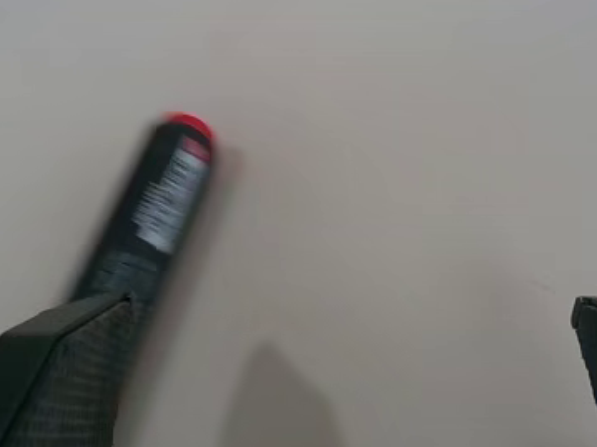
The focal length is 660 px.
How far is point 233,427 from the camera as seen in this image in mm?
134

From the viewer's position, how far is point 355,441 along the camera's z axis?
0.13m

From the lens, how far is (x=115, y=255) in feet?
0.49

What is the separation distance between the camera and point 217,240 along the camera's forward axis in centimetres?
16.8

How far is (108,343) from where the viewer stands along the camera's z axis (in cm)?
8.9

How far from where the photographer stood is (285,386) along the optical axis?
138 millimetres

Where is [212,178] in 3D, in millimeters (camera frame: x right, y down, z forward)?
(-23, -12, 179)

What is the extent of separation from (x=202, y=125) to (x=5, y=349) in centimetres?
10.8

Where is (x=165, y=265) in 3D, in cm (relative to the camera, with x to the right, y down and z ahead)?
(-3.1, 1.0, 15.2)

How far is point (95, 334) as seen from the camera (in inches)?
3.30

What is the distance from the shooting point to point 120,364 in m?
0.09

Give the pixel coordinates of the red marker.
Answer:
(150,230)
